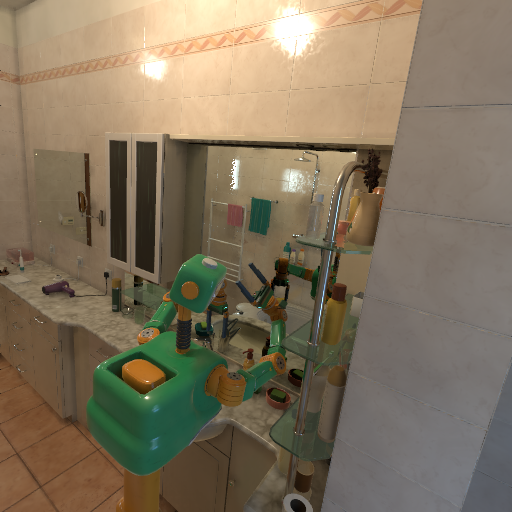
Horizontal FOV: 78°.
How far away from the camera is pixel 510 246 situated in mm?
569

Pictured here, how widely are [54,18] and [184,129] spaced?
163.3cm

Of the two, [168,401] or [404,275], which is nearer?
[404,275]

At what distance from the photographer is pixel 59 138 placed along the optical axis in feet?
8.233

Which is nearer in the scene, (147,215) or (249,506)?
(249,506)

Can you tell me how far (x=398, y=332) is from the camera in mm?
704

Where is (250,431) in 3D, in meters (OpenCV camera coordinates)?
(-0.022, 0.714, 1.272)

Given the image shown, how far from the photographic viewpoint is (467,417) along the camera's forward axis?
2.130 ft

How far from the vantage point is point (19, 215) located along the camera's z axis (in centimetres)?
298.6

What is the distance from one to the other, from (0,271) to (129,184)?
1.728 meters

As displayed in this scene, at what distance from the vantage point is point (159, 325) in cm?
110.1

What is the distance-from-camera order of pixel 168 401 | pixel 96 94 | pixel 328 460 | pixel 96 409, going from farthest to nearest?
pixel 96 94
pixel 328 460
pixel 96 409
pixel 168 401

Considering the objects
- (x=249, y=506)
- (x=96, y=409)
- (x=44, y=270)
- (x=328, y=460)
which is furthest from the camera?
(x=44, y=270)

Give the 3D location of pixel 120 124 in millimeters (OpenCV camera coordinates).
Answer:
(-878, -852, 2027)

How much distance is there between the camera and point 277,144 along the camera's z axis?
1.320 m

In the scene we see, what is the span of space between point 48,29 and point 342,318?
302.7 cm

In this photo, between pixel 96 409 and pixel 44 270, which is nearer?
pixel 96 409

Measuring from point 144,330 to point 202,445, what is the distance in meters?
0.775

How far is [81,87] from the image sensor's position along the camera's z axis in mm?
2224

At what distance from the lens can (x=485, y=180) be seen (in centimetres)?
57.6

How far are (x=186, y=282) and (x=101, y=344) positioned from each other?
1.423m

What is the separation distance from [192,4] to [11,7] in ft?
7.012

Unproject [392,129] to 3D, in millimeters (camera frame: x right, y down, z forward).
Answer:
(489, -454, 1121)
